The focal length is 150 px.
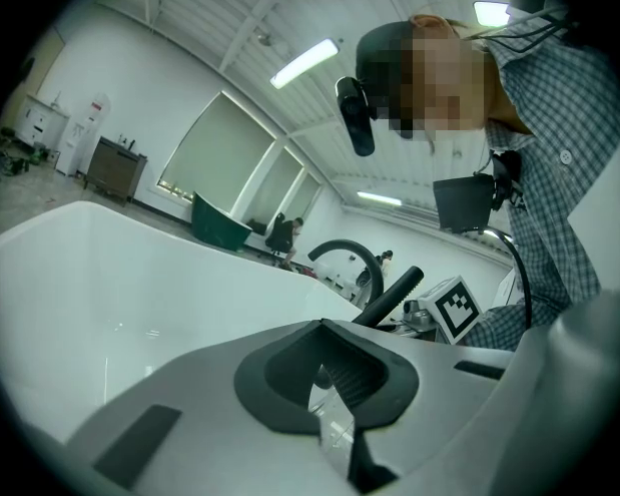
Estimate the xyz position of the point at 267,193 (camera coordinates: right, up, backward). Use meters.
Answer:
(-1.083, 1.382, -3.665)

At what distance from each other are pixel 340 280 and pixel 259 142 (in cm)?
462.3

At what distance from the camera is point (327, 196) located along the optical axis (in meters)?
4.794

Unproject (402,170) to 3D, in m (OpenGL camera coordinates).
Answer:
(1.965, 1.652, -2.689)

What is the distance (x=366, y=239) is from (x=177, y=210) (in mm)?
5089

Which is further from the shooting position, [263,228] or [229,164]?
[263,228]

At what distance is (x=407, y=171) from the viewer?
8.607ft

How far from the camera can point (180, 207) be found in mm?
2434

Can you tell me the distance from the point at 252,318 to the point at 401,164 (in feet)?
11.500

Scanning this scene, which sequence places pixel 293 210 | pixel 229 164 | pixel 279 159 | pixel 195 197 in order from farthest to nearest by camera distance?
pixel 293 210, pixel 279 159, pixel 229 164, pixel 195 197

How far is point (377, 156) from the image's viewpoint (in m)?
2.719

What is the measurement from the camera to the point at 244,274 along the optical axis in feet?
2.872

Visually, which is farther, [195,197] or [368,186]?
[368,186]

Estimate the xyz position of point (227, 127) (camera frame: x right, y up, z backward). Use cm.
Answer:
(-176.9, 253.0, -246.1)

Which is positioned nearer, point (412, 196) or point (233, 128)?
point (233, 128)

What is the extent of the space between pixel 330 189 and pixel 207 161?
3577 mm

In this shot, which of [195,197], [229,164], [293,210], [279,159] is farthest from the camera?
[293,210]

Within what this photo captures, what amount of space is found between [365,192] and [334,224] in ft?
6.082

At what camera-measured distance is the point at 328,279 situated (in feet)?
17.200

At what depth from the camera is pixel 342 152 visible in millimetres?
3166

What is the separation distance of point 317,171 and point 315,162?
48.3 cm

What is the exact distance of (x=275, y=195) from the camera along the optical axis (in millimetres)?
3828

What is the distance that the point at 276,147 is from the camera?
3.291 meters
